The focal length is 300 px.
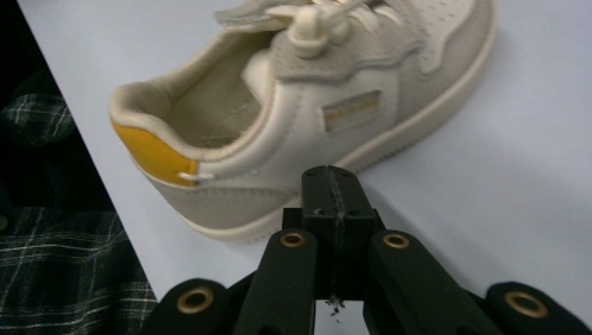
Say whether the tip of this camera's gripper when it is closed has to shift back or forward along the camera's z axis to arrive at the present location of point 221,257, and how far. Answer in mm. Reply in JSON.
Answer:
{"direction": "forward", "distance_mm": 24}

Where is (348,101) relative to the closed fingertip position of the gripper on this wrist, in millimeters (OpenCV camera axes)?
(12, -32, 6)

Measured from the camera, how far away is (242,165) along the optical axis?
0.115 m

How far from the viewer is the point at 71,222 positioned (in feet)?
0.769

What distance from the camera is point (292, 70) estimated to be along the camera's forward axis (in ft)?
0.359

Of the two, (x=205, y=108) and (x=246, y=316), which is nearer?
(x=246, y=316)

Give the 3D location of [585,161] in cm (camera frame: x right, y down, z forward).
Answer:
(10.9, -0.2, 11.3)

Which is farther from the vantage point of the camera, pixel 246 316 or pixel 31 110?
pixel 31 110

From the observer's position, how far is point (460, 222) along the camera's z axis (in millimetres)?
116

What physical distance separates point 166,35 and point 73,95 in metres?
0.082

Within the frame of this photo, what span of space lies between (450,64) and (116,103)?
14.0 centimetres

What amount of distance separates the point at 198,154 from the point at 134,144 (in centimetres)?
2.6

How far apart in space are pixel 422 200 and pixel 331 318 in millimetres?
61

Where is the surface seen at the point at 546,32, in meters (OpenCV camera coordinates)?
(0.116, -0.062, 0.140)

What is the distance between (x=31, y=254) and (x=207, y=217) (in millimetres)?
169

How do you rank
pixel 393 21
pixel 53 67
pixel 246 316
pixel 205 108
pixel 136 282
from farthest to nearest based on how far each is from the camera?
pixel 53 67 → pixel 136 282 → pixel 205 108 → pixel 393 21 → pixel 246 316

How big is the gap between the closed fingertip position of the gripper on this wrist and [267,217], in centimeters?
2.3

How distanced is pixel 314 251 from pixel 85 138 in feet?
0.637

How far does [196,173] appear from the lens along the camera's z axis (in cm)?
11.2

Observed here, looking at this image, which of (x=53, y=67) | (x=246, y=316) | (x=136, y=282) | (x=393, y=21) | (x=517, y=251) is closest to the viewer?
(x=246, y=316)

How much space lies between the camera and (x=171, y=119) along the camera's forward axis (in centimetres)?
14.0

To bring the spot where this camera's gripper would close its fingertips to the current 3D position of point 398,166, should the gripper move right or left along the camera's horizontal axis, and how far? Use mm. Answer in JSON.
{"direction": "right", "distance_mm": 36}

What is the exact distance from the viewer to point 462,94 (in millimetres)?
137

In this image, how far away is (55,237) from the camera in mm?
220

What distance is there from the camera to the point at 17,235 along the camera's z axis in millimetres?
215

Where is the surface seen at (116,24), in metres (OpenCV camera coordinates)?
(-0.148, -0.118, 0.249)

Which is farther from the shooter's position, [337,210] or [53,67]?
[53,67]
